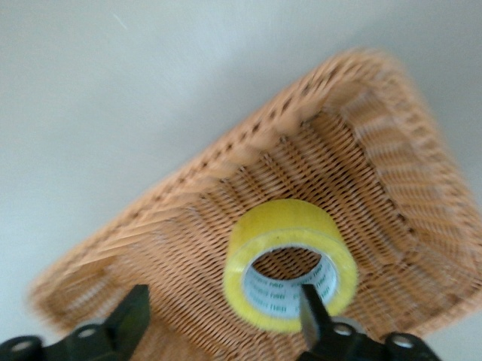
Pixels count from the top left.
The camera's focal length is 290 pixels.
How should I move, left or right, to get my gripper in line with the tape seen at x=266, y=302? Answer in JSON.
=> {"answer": "right"}
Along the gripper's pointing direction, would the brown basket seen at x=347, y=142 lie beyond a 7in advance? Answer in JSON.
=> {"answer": false}
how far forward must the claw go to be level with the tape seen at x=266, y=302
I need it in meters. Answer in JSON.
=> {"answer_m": 0.099}
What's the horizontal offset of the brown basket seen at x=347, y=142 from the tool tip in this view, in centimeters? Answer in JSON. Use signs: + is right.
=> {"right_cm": 9.9}
